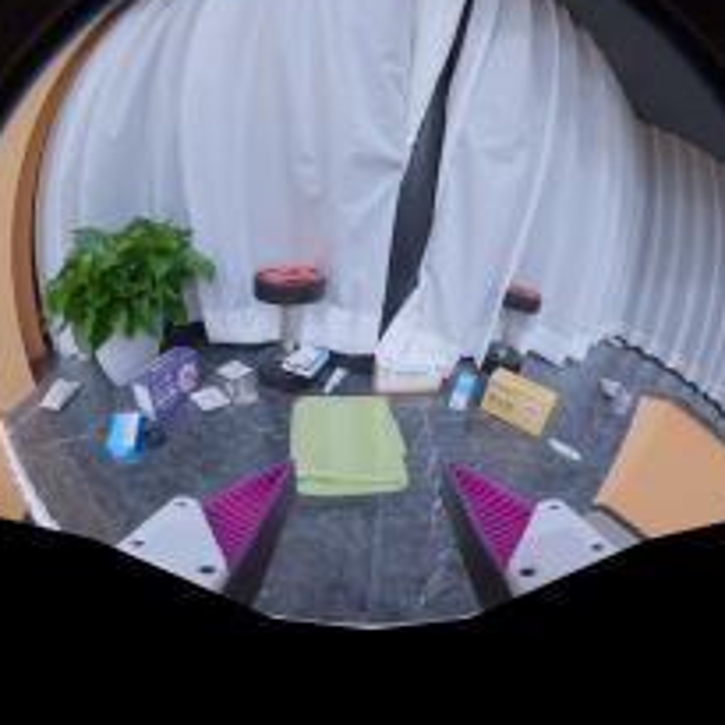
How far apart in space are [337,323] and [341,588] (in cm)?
58.3

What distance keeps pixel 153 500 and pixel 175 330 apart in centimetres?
68.6

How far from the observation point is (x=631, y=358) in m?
1.186

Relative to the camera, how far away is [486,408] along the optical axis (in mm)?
715

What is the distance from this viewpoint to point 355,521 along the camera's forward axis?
432mm

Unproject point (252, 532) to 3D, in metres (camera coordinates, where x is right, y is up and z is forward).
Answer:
(-0.038, -0.059, 0.091)

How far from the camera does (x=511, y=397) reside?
2.179 ft

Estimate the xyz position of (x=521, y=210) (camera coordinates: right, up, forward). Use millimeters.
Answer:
(399, 379, 634)

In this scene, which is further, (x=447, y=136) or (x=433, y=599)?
(x=447, y=136)

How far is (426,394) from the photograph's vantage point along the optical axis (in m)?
0.769

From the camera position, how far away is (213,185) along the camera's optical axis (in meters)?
0.516

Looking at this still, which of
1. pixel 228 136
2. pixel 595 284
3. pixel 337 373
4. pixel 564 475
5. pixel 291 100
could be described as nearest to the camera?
pixel 291 100

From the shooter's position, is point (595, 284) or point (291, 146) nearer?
point (291, 146)

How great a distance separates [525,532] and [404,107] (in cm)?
70.3

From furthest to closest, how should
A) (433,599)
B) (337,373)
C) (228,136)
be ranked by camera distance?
(337,373)
(228,136)
(433,599)

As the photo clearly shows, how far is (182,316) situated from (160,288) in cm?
12.9

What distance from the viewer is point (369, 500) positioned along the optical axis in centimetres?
47.1

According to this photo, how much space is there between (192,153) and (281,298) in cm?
37.6

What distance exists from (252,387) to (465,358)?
0.639 meters

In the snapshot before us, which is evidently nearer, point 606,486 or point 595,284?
point 606,486

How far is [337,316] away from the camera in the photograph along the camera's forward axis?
74.7 centimetres

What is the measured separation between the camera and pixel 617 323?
4.475 ft

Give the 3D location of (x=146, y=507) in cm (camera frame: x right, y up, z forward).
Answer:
(-35.2, -24.0, 36.4)
